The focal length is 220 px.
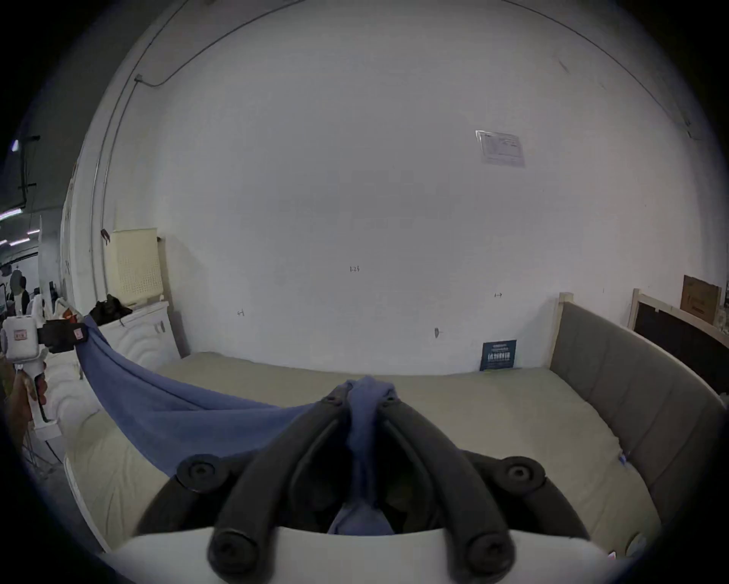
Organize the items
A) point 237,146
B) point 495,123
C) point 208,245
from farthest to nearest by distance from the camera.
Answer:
point 208,245, point 237,146, point 495,123

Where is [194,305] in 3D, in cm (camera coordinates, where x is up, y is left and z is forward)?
(-8.4, 106.9, 108.1)

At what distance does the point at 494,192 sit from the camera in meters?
0.715

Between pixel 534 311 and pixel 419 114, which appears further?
pixel 534 311

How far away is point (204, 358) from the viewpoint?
3.329 feet

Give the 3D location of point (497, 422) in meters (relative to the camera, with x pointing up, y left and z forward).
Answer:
(-0.414, -0.424, 0.518)

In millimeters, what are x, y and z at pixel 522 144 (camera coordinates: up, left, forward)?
(653, -697, 632)

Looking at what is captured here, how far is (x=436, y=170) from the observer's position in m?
0.736

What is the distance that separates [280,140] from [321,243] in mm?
546

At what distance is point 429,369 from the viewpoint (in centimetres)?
91.3

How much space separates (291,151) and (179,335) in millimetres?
1420

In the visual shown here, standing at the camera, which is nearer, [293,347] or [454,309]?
[454,309]

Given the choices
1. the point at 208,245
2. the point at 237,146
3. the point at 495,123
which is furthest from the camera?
the point at 208,245

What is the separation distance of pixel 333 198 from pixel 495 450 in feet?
3.398

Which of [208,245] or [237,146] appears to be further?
[208,245]

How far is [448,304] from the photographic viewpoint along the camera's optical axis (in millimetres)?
844

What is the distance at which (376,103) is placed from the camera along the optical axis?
2.286ft

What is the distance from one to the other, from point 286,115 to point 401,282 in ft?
3.165

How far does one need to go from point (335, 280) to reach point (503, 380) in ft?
2.719

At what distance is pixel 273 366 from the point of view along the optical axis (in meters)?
1.010

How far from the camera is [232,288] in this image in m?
0.995

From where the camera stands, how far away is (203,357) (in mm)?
1023

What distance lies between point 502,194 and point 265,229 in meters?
1.048
